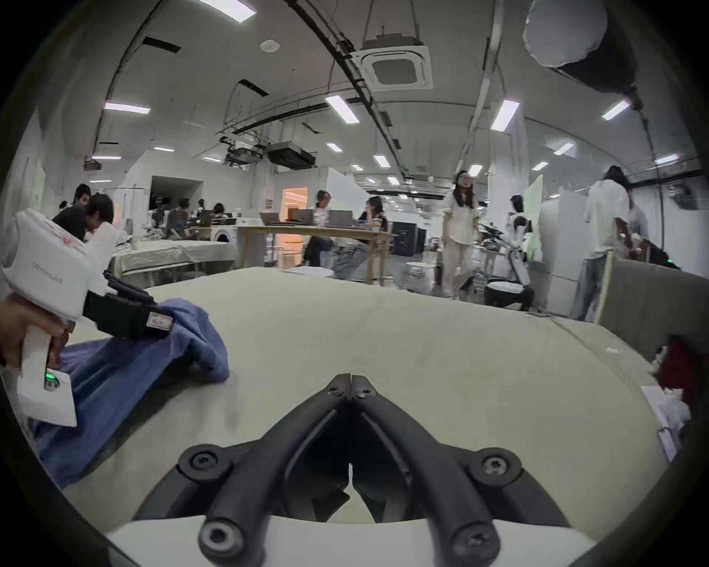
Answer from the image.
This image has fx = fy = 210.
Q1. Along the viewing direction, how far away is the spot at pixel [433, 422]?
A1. ~230 millimeters

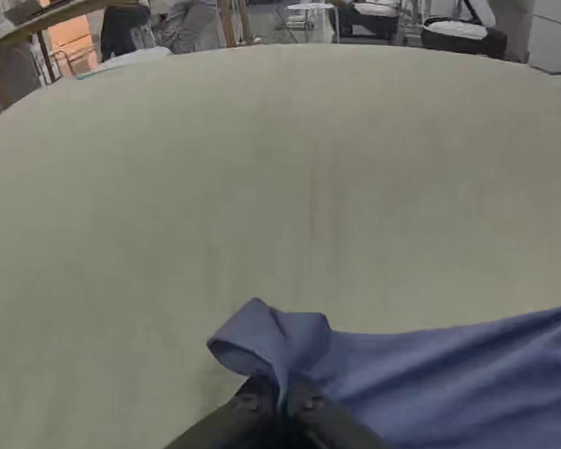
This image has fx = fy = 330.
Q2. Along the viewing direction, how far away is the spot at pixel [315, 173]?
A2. ~298 millimeters

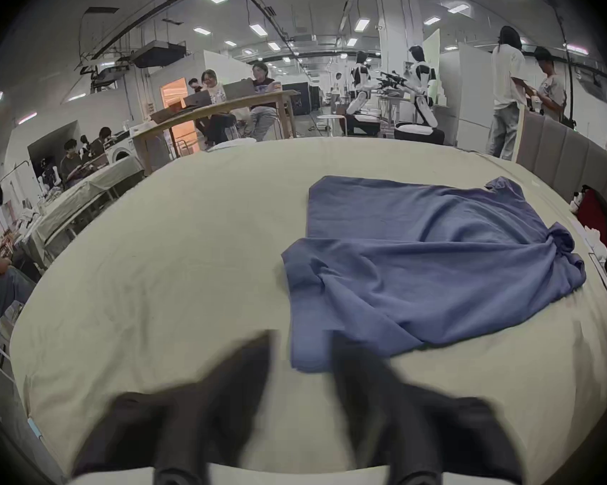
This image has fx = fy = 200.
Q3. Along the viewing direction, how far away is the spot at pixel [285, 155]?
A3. ~631 millimeters

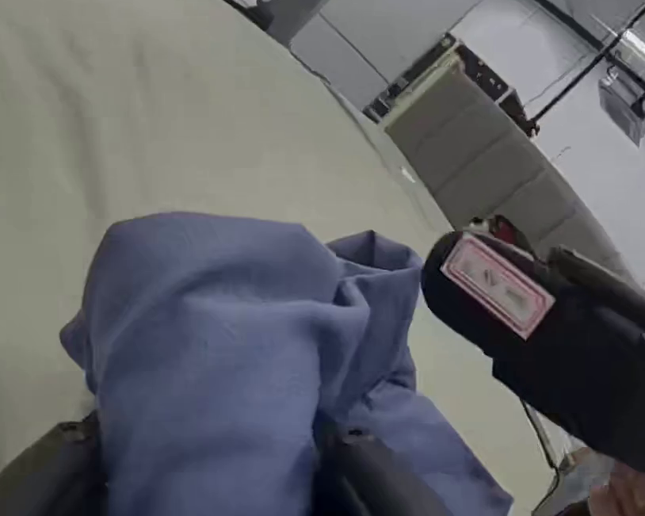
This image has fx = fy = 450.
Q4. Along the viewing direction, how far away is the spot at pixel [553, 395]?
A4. ~152 millimeters

